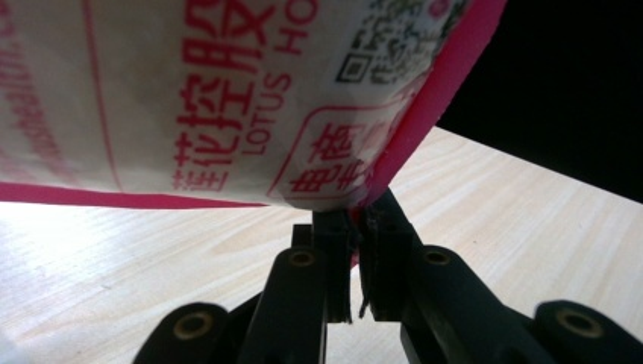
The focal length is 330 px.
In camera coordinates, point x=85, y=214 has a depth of 21 cm.
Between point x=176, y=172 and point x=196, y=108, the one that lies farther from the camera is point x=176, y=172.
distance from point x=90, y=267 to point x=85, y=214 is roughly 5 cm
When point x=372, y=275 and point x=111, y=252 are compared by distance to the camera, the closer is point x=372, y=275.
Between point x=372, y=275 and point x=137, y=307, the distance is 13 cm.
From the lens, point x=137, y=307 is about 16 cm away.
